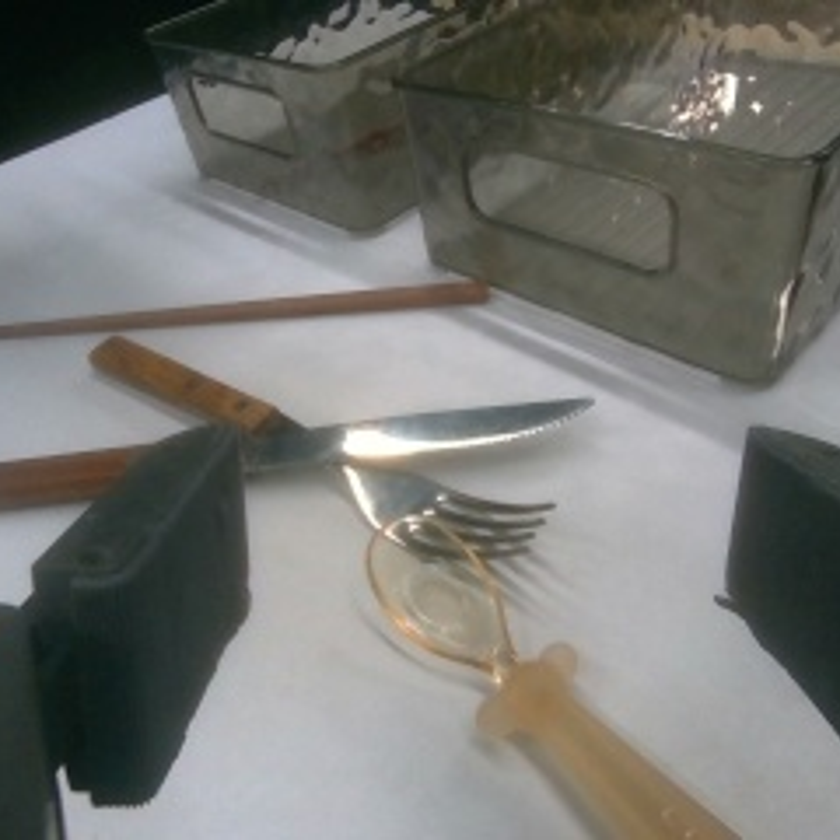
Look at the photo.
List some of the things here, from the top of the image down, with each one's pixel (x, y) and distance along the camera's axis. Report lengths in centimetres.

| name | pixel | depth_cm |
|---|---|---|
| clear gray plastic bin | [292, 103] | 32.1 |
| beige handled whisk | [456, 614] | 19.7 |

